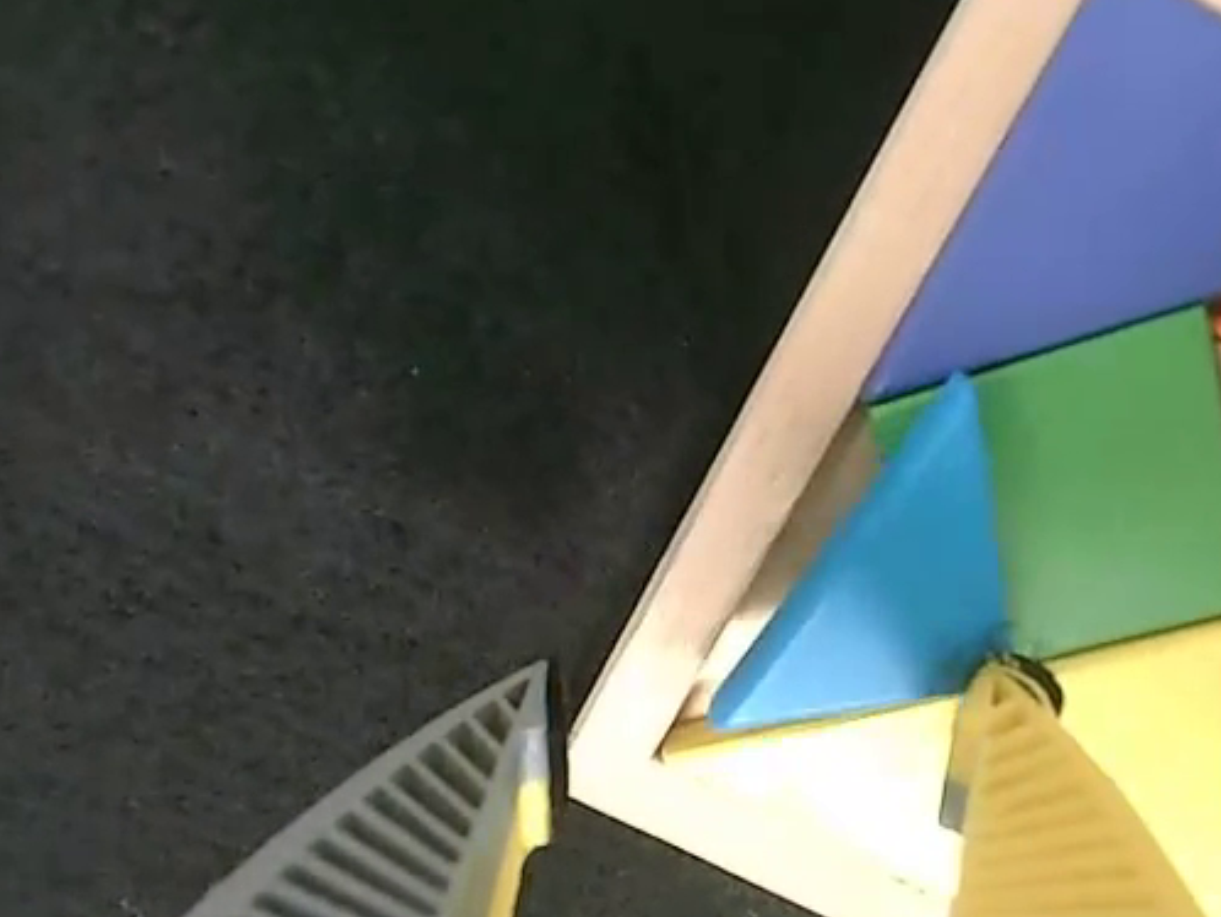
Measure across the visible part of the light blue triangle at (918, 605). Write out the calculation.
Actual size: about 2.2 cm
Opposite edges: (826, 540), (986, 654)
Apparent size = sqrt((986 - 826)^2 + (654 - 540)^2) = 196 px
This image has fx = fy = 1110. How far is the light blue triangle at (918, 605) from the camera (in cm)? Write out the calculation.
Distance = focal length * actual size / apparent size = 1110 * 2.2 / 196 = 12.5 cm
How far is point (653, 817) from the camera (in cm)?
13.9
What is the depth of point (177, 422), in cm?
12.9
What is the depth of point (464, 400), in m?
0.12
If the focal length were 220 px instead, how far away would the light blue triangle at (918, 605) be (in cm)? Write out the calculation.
Distance = focal length * actual size / apparent size = 220 * 2.2 / 196 = 2.5 cm
